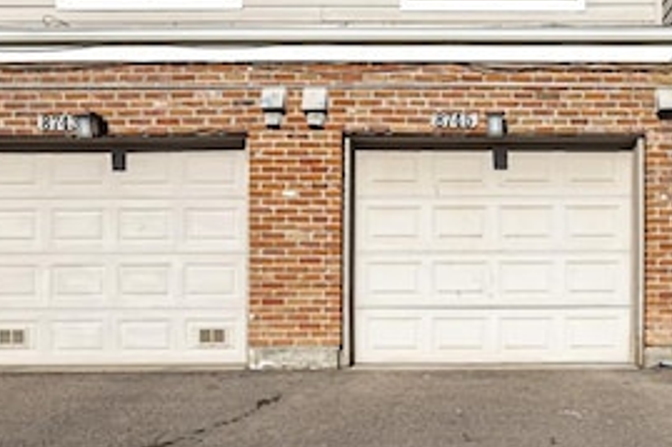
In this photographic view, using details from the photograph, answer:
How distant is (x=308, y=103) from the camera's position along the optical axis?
8198mm

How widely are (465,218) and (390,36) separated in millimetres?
1886

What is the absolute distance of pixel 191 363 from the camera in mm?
8581

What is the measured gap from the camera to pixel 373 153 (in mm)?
8339

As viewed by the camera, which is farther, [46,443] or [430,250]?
[430,250]

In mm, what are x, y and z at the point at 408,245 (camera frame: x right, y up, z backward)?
(729, -224, -8258)

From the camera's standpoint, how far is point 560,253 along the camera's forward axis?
7.97 m

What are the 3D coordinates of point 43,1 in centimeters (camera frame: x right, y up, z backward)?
(-303, 237, -985)

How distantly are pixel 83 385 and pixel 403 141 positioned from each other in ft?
11.8

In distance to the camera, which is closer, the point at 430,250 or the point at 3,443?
the point at 3,443

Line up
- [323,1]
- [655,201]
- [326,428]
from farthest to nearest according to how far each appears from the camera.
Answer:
1. [323,1]
2. [655,201]
3. [326,428]

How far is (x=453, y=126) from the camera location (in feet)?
26.4

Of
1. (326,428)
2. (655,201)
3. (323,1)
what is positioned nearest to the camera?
(326,428)

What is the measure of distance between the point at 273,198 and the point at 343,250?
32.7 inches

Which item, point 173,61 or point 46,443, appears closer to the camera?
point 46,443

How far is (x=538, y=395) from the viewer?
6643 millimetres

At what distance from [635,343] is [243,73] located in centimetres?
460

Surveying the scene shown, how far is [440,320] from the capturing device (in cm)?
817

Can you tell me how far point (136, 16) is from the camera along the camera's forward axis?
374 inches

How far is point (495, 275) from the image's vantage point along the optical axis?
8.06m

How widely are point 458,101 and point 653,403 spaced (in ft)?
11.2

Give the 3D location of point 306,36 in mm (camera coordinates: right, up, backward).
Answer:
(-245, 1782, -8262)

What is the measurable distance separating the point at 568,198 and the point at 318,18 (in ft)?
10.9
